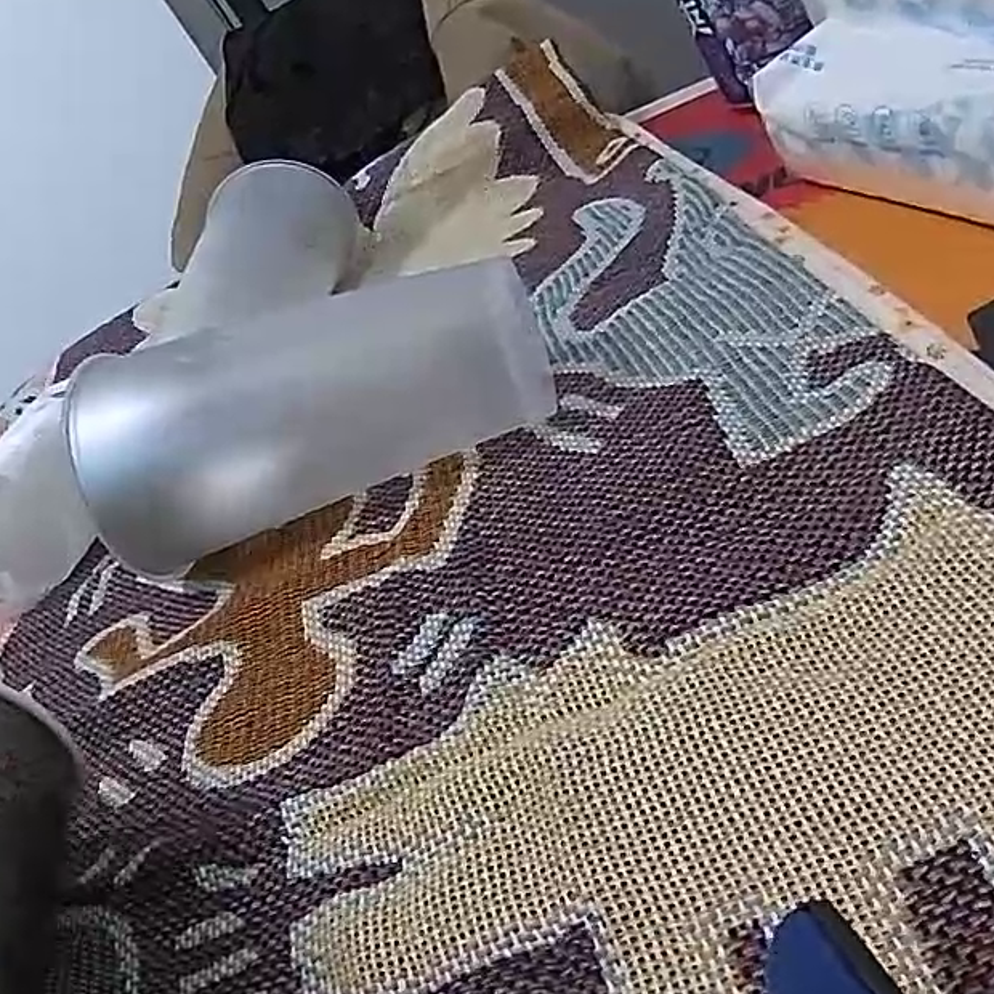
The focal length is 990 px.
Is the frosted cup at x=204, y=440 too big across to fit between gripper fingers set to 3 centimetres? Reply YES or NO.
YES.

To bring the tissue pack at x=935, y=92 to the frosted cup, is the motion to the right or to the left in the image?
left

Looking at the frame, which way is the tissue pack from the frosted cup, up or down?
up

